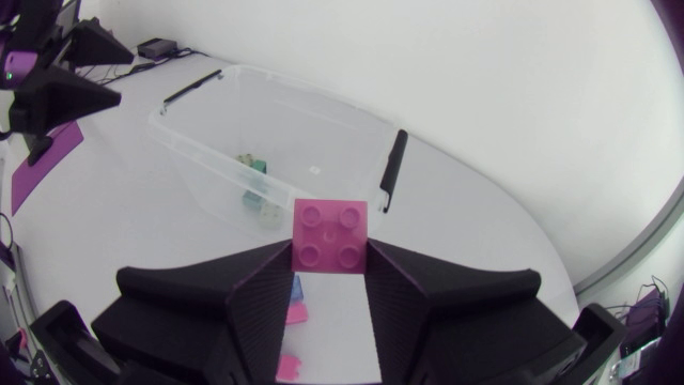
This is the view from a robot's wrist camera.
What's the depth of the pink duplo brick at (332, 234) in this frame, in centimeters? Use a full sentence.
The camera is separated from the pink duplo brick at (332, 234) by 9.9 cm.

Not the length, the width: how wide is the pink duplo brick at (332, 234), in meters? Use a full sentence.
A gripper closing on the pink duplo brick at (332, 234) needs an opening of about 0.031 m.

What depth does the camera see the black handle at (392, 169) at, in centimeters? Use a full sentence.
The distance from the camera to the black handle at (392, 169) is 22.3 cm.

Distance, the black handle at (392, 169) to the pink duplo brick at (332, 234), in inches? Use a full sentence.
The vector from the black handle at (392, 169) to the pink duplo brick at (332, 234) has a length of 5.5 in.

